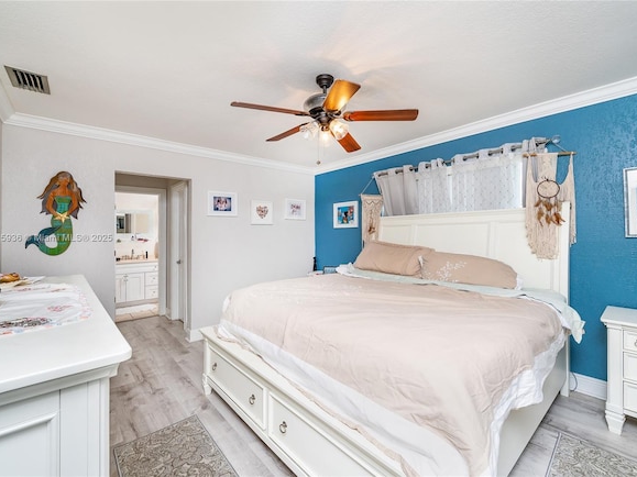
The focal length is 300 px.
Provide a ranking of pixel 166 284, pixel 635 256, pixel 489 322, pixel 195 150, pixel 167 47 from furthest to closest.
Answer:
pixel 166 284 → pixel 195 150 → pixel 635 256 → pixel 167 47 → pixel 489 322

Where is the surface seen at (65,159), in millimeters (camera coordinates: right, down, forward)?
(-2529, -787, 3090)

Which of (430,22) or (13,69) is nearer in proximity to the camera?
(430,22)

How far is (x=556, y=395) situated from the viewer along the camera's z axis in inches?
91.5

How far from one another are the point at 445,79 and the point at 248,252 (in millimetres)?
3205

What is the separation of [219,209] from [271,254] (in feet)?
3.34

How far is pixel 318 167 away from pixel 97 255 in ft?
10.4

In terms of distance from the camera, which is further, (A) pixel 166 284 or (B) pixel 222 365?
(A) pixel 166 284

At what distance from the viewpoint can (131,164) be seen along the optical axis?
135 inches

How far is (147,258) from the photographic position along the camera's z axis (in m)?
6.16

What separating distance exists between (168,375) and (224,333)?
108 cm

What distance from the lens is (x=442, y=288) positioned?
2.45 m

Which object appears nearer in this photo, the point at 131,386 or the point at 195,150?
the point at 131,386

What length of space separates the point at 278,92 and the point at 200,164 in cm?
199

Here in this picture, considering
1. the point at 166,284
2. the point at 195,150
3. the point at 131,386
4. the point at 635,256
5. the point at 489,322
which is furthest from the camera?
the point at 166,284

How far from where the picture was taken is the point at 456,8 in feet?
4.92

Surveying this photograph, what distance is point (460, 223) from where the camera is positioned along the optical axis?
3058mm

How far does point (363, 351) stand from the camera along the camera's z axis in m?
1.32

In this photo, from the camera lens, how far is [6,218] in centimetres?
278

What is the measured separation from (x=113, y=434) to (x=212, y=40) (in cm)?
258

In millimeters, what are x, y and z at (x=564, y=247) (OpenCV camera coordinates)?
(2022, 76, 2464)

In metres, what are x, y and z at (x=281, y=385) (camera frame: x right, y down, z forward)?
(-0.20, 0.81, 1.68)

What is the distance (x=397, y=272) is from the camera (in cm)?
296
